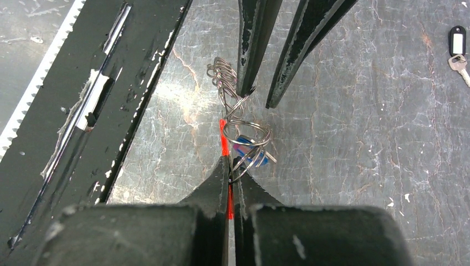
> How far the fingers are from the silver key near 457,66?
The gap from the gripper tips to the silver key near 457,66 is around 39.7 cm.
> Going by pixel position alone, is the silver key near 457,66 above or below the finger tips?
The silver key near 457,66 appears above the finger tips in the camera image.
